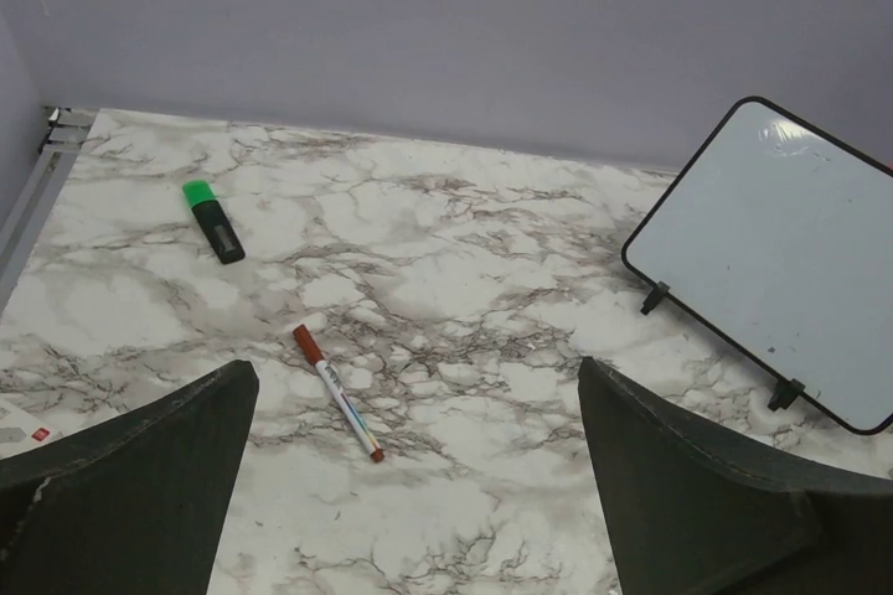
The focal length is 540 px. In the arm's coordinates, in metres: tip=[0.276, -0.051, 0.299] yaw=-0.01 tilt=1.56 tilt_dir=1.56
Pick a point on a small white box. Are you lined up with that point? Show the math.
Small white box: at (8, 430)
Going straight down, the gripper lands at: (339, 593)
Offset right in the image ≈ -0.238 m
Offset up in the image ≈ 0.088 m
Image right, in the arm's axes = (cos(yaw), sin(yaw)) = (cos(-0.01), sin(-0.01)) = (1.000, -0.010)
Image up, in the arm's axes = (-sin(yaw), cos(yaw)) = (0.010, 1.000)
Move = offset right × image right + offset up × image up = -0.238 × (1.000, -0.010) + 0.088 × (0.010, 1.000) = (-0.237, 0.090) m
Goal = tip + move = (0.276, -0.051) + (-0.237, 0.090) = (0.039, 0.039) m
Distance to move = √((-0.237)² + 0.090²) = 0.254 m
Lined up (within 0.02 m)? 0.254 ≥ 0.02, so no
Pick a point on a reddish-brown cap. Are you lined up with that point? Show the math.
Reddish-brown cap: at (303, 337)
Going straight down, the gripper lands at: (339, 593)
Offset right in the image ≈ -0.054 m
Offset up in the image ≈ 0.195 m
Image right, in the arm's axes = (cos(yaw), sin(yaw)) = (cos(-0.01), sin(-0.01)) = (1.000, -0.010)
Image up, in the arm's axes = (-sin(yaw), cos(yaw)) = (0.010, 1.000)
Move = offset right × image right + offset up × image up = -0.054 × (1.000, -0.010) + 0.195 × (0.010, 1.000) = (-0.052, 0.196) m
Goal = tip + move = (0.276, -0.051) + (-0.052, 0.196) = (0.224, 0.145) m
Distance to move = √((-0.052)² + 0.196²) = 0.203 m
Lined up (within 0.02 m)? 0.203 ≥ 0.02, so no
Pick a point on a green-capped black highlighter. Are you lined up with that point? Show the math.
Green-capped black highlighter: at (207, 211)
Going straight down, the gripper lands at: (339, 593)
Offset right in the image ≈ -0.166 m
Offset up in the image ≈ 0.323 m
Image right, in the arm's axes = (cos(yaw), sin(yaw)) = (cos(-0.01), sin(-0.01)) = (1.000, -0.010)
Image up, in the arm's axes = (-sin(yaw), cos(yaw)) = (0.010, 1.000)
Move = offset right × image right + offset up × image up = -0.166 × (1.000, -0.010) + 0.323 × (0.010, 1.000) = (-0.163, 0.325) m
Goal = tip + move = (0.276, -0.051) + (-0.163, 0.325) = (0.113, 0.274) m
Distance to move = √((-0.163)² + 0.325²) = 0.364 m
Lined up (within 0.02 m)? 0.364 ≥ 0.02, so no
